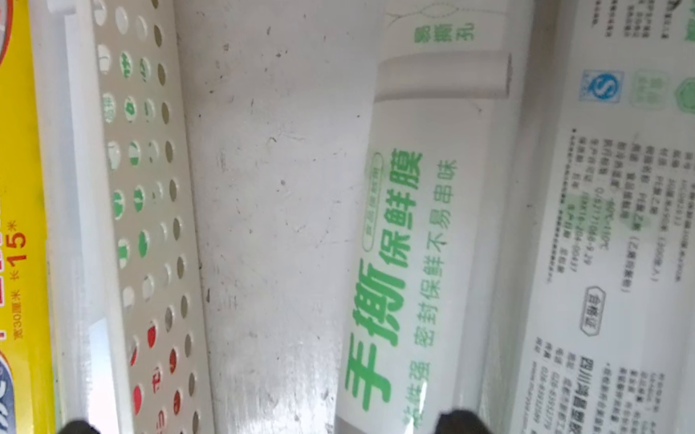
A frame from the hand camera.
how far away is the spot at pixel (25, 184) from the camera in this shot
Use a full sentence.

From where the picture was taken, the spot at pixel (25, 184) is about 20.2cm away.

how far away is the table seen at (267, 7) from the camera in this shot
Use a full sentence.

Along the camera's viewing axis, the table seen at (267, 7) is 22.0cm out.

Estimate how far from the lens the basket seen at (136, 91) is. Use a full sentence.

The basket seen at (136, 91) lies at roughly 17.3cm from the camera.

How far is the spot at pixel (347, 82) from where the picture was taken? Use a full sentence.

The spot at pixel (347, 82) appears at a camera distance of 22.2cm.

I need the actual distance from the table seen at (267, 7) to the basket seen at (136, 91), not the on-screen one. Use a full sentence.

A string stretched from the table seen at (267, 7) to the basket seen at (136, 91) would measure 7.5cm.

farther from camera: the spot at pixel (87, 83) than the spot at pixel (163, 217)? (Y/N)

N.

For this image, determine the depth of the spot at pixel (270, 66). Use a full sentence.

In camera coordinates, the spot at pixel (270, 66) has a depth of 22.3cm.

